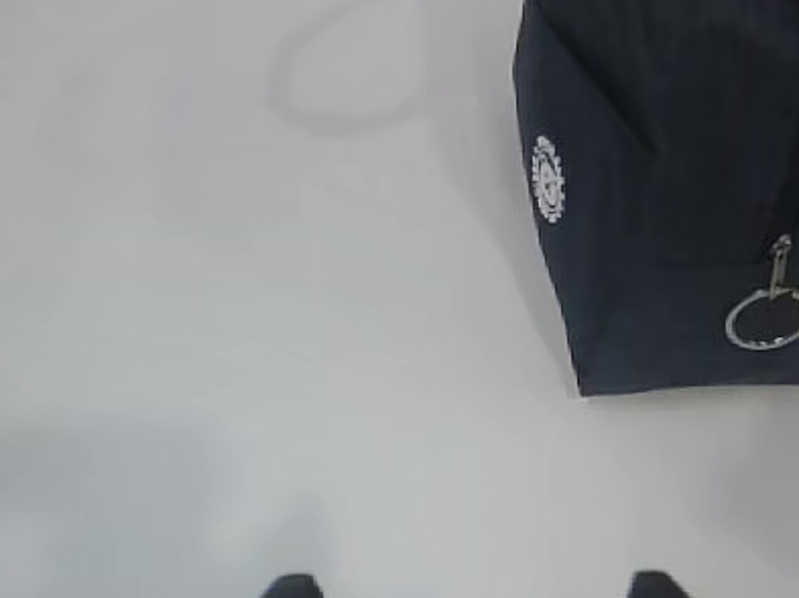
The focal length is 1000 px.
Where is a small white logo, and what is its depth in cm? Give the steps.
Position in the image: (547, 173)
Endpoints: (547, 139), (547, 220)
Size in pixels = 220 - 139 = 81 px
Real size ≈ 3.3 cm
Distance from the camera = focal length × real size / size in pixels = 1000 × 3.3 / 81 = 40.7 cm
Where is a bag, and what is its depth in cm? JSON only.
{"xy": [747, 96], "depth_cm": 29.5}
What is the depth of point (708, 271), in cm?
33.9
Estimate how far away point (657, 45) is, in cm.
29.9
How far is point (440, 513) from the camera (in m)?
0.386
